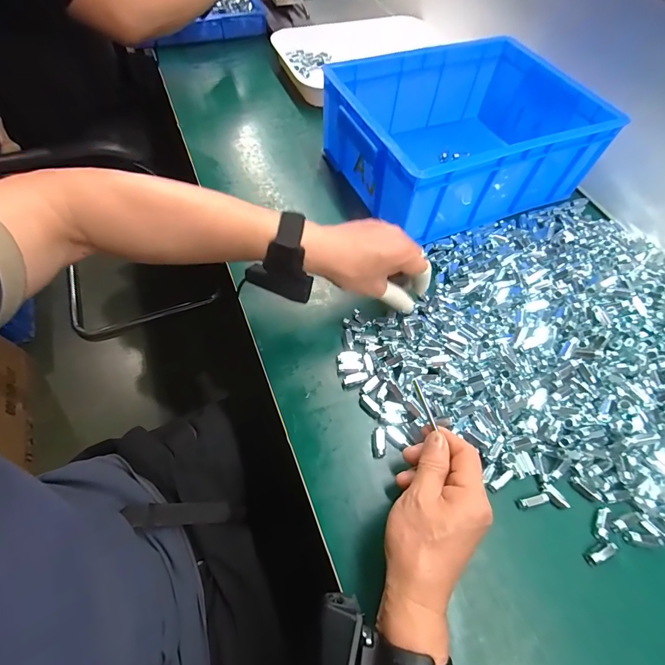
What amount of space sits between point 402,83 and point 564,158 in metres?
0.266

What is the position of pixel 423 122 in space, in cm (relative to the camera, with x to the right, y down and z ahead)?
(15.9, -36.9, 64.2)

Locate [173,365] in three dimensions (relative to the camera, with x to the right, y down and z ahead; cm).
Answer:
(-54.0, 11.2, 124.4)

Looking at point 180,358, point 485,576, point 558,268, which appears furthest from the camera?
point 180,358

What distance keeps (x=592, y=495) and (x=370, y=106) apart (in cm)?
60.2

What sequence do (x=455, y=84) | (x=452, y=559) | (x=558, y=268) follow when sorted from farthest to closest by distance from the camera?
(x=455, y=84)
(x=558, y=268)
(x=452, y=559)

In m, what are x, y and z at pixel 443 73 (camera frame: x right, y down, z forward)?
(0.178, -0.413, 0.583)

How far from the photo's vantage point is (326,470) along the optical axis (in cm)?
35.9

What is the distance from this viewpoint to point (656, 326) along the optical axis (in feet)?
1.331

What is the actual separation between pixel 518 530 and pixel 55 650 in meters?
0.362

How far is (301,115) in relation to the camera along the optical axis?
67.8 cm

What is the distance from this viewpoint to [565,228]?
1.703ft

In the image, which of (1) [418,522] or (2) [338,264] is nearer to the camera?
(1) [418,522]

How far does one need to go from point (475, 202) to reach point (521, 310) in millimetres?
176

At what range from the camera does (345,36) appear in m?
0.778

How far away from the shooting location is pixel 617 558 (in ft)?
1.096

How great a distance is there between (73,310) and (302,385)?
4.004 feet

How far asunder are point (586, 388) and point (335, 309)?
286 millimetres

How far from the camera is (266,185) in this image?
0.560m

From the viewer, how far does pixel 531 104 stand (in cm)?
59.3

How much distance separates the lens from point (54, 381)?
1.176 metres

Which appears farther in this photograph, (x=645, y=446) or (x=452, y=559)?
(x=645, y=446)
